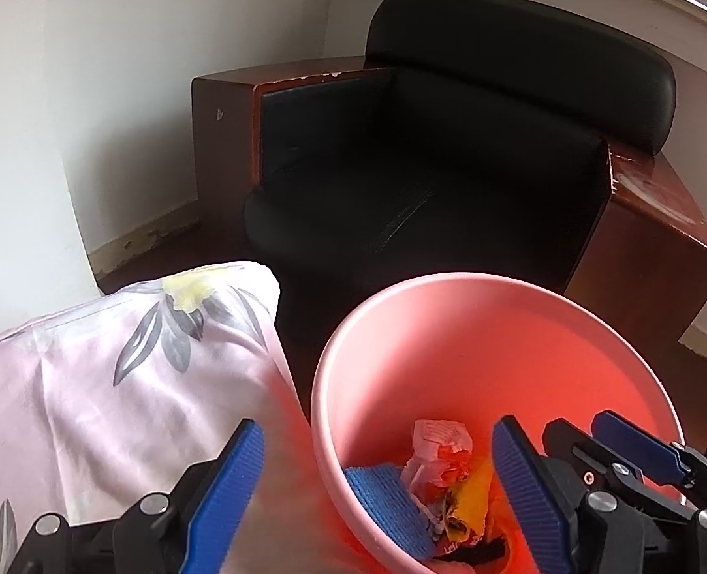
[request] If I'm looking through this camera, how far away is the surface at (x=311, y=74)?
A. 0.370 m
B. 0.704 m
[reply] B
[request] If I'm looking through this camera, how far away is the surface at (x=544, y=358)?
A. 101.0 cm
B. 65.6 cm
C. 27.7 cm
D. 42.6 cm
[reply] C
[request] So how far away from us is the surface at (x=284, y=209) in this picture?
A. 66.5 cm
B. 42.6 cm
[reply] A
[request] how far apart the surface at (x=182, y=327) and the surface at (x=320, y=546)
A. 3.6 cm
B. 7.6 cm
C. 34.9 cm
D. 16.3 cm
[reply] D
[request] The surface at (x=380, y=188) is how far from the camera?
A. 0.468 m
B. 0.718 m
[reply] B
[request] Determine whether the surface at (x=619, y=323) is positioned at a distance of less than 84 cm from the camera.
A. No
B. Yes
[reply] B
